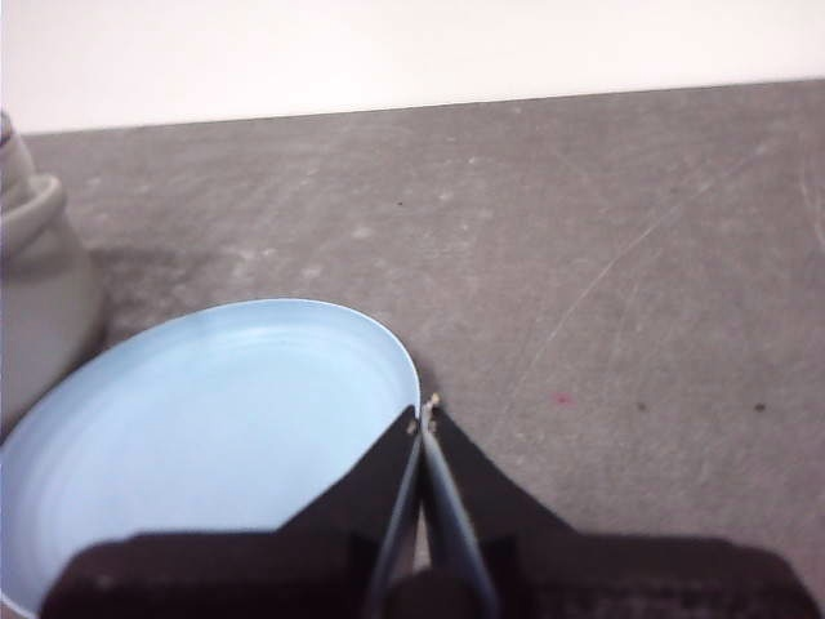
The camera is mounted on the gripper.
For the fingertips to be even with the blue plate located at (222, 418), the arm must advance 5.9 in.
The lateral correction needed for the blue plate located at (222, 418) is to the left.
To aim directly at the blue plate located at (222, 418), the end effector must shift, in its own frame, down.
